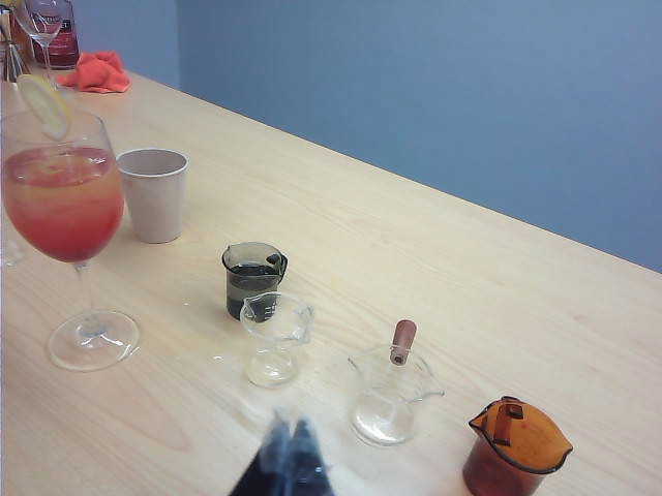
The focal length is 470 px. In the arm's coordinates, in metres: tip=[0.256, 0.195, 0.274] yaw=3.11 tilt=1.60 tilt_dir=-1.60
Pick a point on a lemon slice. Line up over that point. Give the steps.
Lemon slice: at (42, 98)
Spot straight below the gripper: below the picture
Error right in the picture ≈ -0.199 m
Error up in the picture ≈ 0.269 m
Picture right, in the arm's axes = (cos(yaw), sin(yaw)) = (cos(3.11), sin(3.11)) = (-1.000, 0.032)
Picture up, in the arm's axes = (-sin(yaw), cos(yaw)) = (-0.032, -1.000)
Move = error right × picture right + error up × picture up = -0.199 × (-1.000, 0.032) + 0.269 × (-0.032, -1.000) = (0.190, -0.275) m
Target = tip + move = (0.256, 0.195) + (0.190, -0.275) = (0.446, -0.080) m
Length of the move = √(0.190² + (-0.275)²) = 0.334 m
Lined up before the move (within 0.02 m)? 0.334 ≥ 0.02, so no
